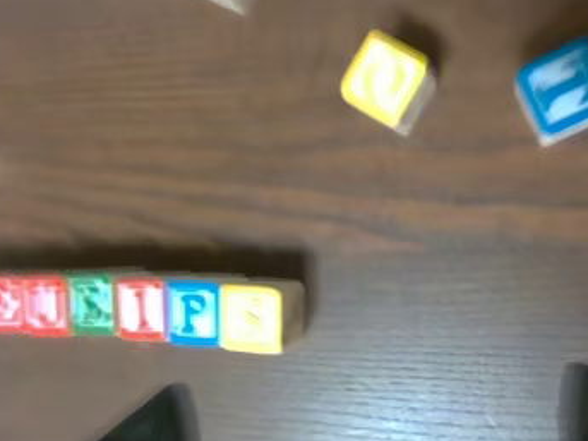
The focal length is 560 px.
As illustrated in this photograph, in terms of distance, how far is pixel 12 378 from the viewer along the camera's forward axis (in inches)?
14.33

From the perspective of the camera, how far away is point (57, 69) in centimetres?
34.9

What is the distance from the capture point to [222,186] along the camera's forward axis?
1.000ft

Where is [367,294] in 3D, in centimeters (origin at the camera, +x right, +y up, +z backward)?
(3.7, -3.6, -27.3)

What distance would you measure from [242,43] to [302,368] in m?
0.17

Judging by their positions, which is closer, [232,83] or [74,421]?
[232,83]

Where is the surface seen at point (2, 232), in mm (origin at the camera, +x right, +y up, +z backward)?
(-178, -7, -366)

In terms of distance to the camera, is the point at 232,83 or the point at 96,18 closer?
the point at 232,83

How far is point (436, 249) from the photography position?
0.851ft

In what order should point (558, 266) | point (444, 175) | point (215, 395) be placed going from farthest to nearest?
1. point (215, 395)
2. point (444, 175)
3. point (558, 266)

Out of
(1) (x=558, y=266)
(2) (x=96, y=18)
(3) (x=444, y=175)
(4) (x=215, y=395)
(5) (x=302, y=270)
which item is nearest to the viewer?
(1) (x=558, y=266)

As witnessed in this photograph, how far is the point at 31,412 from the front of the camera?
35.8 cm

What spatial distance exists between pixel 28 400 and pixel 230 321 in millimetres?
171

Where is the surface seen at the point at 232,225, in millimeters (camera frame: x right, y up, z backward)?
(-32, -3, -303)

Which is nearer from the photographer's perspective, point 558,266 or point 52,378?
point 558,266

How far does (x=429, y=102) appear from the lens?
0.26 m

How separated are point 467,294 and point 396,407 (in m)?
0.07

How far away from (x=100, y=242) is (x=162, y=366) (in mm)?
80

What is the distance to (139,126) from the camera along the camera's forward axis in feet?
1.07

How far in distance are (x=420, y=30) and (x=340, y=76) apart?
4.5cm

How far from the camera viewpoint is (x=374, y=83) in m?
0.24

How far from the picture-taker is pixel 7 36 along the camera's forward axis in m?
0.36

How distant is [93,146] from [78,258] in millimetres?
66
